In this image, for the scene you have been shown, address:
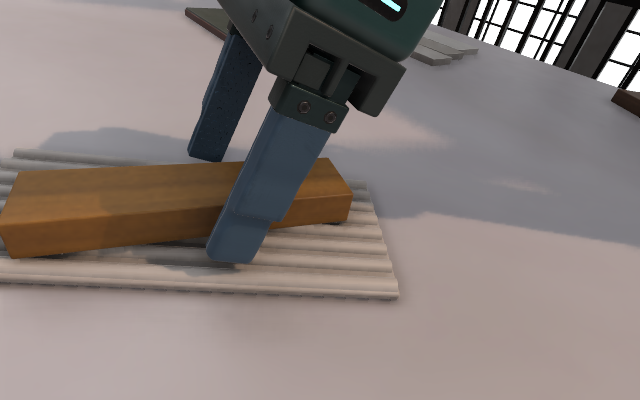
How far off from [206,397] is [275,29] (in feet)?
0.420

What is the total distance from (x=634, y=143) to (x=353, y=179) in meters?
0.386

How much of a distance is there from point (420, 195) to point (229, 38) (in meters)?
0.163

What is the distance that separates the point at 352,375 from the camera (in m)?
0.152

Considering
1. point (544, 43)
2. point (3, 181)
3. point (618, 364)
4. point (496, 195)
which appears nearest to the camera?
point (618, 364)

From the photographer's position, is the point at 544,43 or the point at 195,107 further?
the point at 544,43

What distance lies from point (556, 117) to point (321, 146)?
0.451 metres

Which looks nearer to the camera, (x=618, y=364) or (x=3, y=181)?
(x=618, y=364)

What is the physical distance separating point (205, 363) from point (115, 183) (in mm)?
96

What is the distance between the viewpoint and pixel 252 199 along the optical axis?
5.62 inches

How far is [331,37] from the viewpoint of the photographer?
0.113 meters

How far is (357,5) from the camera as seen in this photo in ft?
0.359

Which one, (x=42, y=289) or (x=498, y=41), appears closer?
(x=42, y=289)

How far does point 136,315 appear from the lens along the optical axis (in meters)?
0.158

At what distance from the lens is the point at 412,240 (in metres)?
0.228

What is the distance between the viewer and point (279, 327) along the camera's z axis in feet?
0.539

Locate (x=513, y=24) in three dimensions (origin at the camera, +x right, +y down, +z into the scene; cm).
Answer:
(580.6, -526.6, 1124.0)

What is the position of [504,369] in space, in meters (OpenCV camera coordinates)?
(0.082, 0.075, 0.166)

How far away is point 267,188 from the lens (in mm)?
142

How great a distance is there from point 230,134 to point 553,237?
224mm

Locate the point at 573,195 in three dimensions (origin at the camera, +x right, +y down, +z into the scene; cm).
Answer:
(20.9, -0.4, 30.9)

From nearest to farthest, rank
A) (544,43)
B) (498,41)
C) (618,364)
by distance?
(618,364) → (498,41) → (544,43)

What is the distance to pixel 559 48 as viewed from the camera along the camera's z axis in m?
10.548
